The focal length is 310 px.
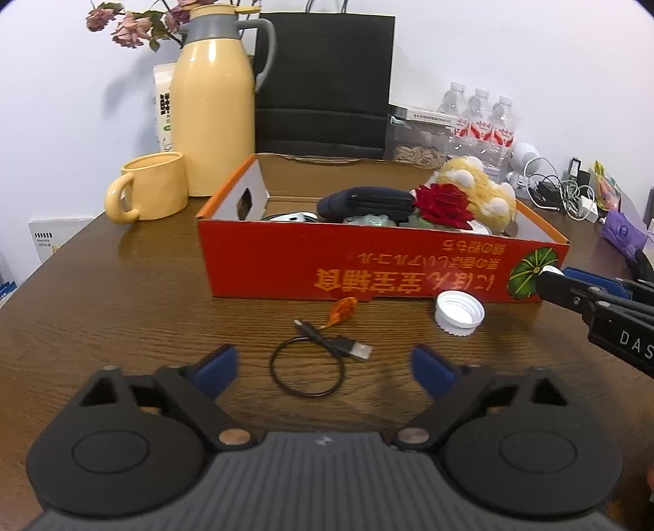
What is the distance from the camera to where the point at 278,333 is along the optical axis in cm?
21.5

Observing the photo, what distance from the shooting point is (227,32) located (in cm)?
33.2

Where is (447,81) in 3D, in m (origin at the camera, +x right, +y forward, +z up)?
(0.273, 0.543, 0.425)

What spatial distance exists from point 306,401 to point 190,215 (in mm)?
318

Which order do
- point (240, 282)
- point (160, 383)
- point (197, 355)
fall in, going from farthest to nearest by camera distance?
point (240, 282), point (197, 355), point (160, 383)

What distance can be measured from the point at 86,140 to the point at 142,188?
0.58 metres

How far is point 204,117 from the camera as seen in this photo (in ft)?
1.23

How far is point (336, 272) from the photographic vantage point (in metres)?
0.23

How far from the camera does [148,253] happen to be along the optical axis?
0.983ft

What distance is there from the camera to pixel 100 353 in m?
0.18

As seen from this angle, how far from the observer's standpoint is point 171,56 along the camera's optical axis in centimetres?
51.4

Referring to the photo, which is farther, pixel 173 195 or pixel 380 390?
pixel 173 195

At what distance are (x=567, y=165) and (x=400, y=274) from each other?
78.3 centimetres

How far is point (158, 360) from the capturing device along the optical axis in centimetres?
18.3

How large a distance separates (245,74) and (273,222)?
0.33m

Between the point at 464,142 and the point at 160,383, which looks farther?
the point at 464,142

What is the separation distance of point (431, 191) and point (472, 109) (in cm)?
48.1

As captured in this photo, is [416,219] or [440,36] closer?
[416,219]

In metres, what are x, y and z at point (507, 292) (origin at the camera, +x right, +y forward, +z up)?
(0.170, 0.247, -0.018)

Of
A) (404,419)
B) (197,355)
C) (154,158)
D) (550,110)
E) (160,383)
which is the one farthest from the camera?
(550,110)

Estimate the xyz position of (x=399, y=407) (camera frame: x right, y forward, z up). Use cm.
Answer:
(4.4, 16.7, -8.1)

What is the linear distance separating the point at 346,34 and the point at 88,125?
0.72m

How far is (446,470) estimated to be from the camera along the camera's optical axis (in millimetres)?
47
